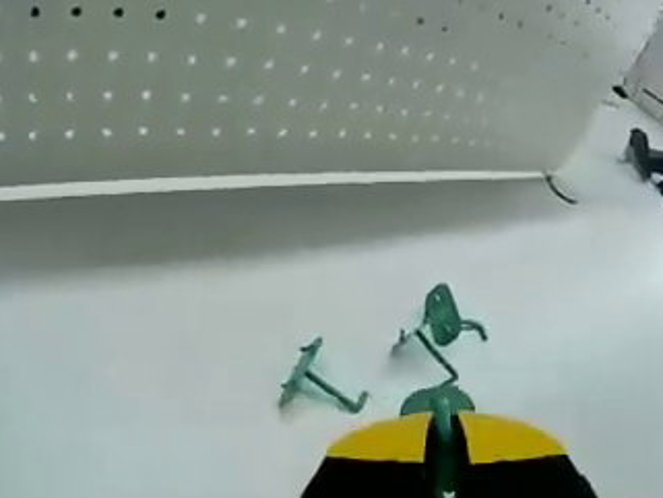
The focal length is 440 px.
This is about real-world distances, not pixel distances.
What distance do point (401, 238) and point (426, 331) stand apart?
0.299 ft

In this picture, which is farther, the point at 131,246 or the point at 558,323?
the point at 558,323

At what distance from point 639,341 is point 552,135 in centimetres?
27.4

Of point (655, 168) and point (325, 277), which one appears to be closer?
point (325, 277)

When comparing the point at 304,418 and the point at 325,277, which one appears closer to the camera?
the point at 304,418

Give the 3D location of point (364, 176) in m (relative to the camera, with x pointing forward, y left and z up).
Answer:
(0.396, -0.030, 0.066)

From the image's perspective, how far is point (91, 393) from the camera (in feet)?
0.616

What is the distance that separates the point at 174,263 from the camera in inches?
10.35

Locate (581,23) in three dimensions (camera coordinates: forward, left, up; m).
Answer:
(0.338, -0.239, 0.224)

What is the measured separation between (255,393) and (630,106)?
1925mm

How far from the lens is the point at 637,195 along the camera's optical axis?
25.09 inches

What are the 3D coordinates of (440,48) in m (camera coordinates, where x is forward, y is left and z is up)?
(0.307, -0.080, 0.156)

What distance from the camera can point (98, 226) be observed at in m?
0.260

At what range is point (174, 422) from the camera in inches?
7.64

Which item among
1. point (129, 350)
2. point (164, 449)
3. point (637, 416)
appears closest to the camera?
point (164, 449)

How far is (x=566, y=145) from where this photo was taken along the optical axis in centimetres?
50.4

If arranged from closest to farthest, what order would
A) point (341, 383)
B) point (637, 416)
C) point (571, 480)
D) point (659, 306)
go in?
point (571, 480) < point (341, 383) < point (637, 416) < point (659, 306)

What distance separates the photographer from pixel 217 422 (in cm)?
20.2

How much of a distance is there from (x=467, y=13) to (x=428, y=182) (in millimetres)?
177

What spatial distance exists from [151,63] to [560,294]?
14.76 inches

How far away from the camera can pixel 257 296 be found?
26.6cm

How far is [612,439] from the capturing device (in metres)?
0.247

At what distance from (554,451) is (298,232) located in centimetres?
25.8
